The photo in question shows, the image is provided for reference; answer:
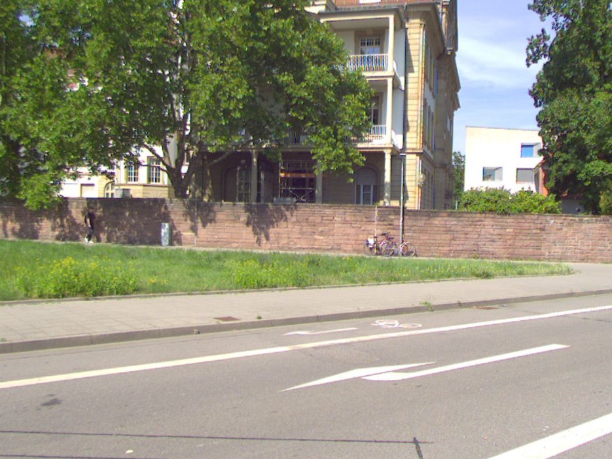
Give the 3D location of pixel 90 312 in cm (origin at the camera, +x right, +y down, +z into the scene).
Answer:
(-339, 125, 1026)

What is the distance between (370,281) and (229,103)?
14.4 m

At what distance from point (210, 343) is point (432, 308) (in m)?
5.81

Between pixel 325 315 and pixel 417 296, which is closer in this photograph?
pixel 325 315

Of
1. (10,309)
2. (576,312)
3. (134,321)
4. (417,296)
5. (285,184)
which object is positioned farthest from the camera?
(285,184)

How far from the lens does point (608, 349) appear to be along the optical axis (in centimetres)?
867

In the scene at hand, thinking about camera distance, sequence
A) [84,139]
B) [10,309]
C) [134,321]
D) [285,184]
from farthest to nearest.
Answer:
[285,184] > [84,139] > [10,309] > [134,321]

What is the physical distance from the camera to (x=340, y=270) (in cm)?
1797

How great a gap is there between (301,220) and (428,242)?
20.2ft

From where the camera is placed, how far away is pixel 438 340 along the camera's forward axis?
926 centimetres

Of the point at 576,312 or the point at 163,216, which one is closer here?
the point at 576,312

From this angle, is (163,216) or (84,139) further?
(163,216)

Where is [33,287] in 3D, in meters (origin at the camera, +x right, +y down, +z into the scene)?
(-4.68, 0.97, 11.24)

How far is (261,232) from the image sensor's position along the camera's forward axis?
32051mm

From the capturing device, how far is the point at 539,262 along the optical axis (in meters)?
25.8

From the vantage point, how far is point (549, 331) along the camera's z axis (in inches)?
404

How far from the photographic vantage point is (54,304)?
1096cm

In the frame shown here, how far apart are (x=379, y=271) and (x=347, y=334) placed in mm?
8517

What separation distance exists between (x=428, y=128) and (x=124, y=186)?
118 feet

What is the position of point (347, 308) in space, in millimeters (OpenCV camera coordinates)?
(754, 1394, 11830)

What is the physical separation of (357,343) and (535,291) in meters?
8.88

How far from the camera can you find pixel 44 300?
438 inches

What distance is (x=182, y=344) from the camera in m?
8.71
